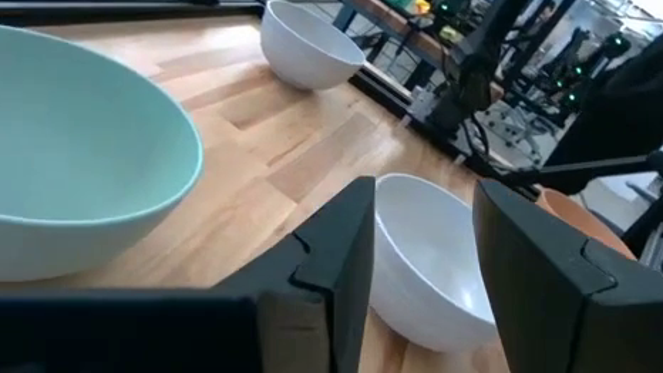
The gripper tips — how far from the green bowl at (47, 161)? Answer: 27.8 centimetres
